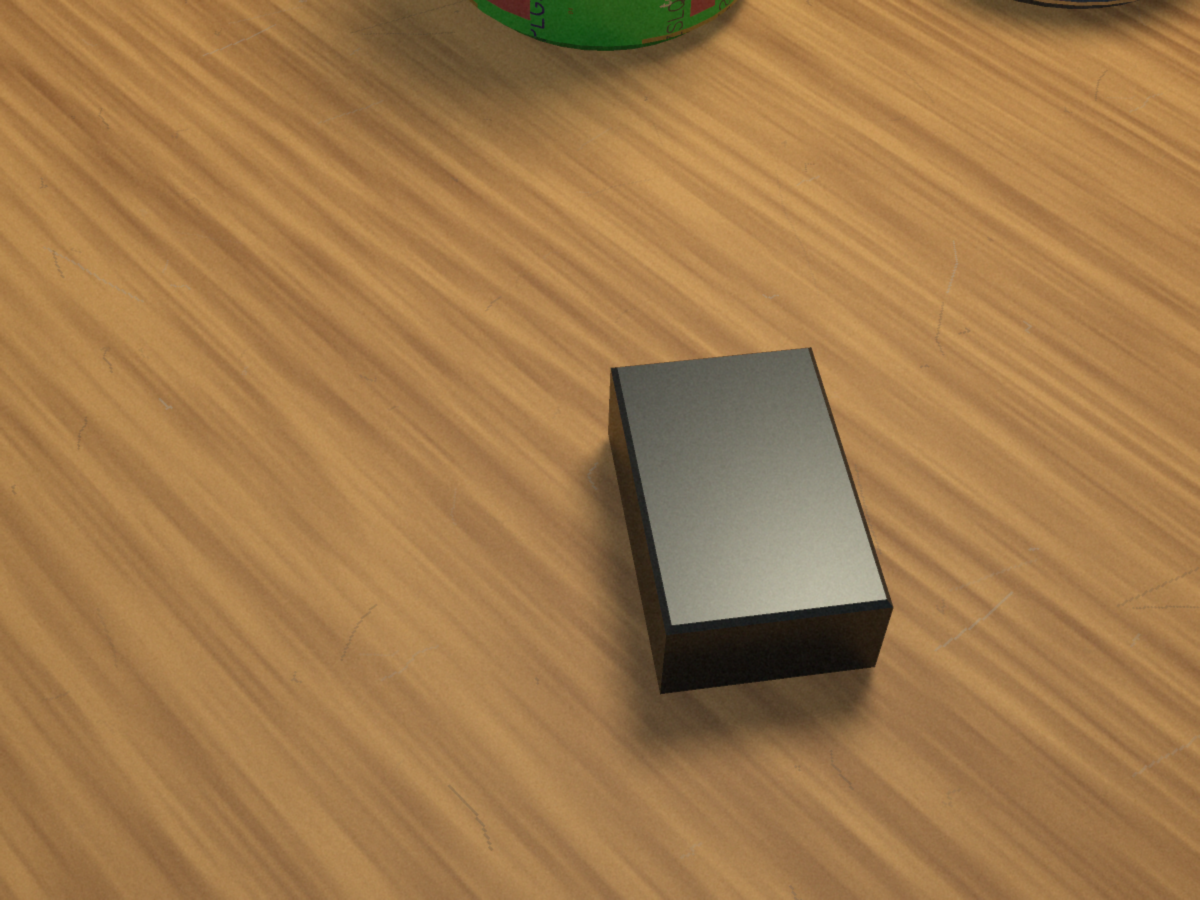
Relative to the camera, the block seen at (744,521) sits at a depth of 27.1 cm.
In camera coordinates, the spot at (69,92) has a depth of 37.1 cm.
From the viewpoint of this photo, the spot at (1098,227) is 35.0 cm away.
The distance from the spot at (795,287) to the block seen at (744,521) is 8.2 cm.
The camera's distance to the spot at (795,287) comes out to 33.6 cm.
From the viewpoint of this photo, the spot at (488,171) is 35.7 cm away.
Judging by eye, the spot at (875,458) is 30.8 cm from the camera.
